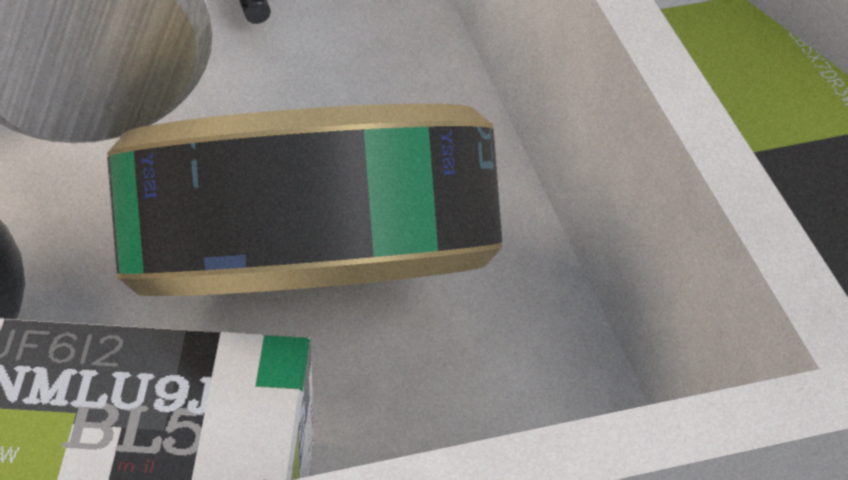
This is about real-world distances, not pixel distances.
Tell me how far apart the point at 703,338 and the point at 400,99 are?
0.14 m

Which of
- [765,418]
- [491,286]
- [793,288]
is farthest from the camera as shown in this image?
[491,286]

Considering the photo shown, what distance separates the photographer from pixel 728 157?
0.28 metres

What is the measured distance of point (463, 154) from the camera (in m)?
0.29

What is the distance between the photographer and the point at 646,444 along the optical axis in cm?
23.0

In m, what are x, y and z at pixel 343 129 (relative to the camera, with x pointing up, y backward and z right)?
(0.021, -0.273, -0.016)

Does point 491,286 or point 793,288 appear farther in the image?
point 491,286

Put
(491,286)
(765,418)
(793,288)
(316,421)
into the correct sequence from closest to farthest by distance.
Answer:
(765,418) < (793,288) < (316,421) < (491,286)

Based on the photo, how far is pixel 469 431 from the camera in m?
0.32

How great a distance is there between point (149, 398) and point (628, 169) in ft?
0.38

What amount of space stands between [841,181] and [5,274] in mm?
222

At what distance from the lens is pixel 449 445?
31.7cm

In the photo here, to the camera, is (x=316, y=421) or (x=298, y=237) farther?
(x=316, y=421)

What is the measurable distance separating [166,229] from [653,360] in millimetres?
114

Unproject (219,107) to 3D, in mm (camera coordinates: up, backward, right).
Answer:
(37, -396, -57)

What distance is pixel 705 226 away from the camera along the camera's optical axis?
0.28 m

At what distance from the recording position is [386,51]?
0.42 metres

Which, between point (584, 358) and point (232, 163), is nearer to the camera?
point (232, 163)

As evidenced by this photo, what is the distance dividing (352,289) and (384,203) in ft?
0.25

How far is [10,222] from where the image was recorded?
1.186 feet

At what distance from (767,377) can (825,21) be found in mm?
189

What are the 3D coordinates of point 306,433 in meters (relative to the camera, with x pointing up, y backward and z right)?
(-0.040, -0.295, -0.025)

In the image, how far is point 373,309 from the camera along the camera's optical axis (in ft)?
1.13
